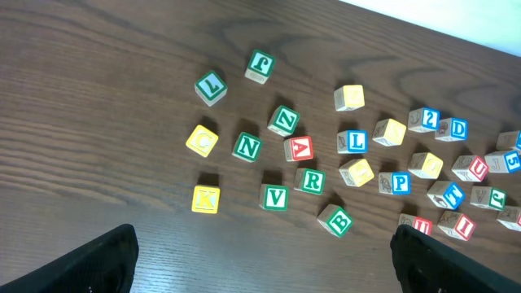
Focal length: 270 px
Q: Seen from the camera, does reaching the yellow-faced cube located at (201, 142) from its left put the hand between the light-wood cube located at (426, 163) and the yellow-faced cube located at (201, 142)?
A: no
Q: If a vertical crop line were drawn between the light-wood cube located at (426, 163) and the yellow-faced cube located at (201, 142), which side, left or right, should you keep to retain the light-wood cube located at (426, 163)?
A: right
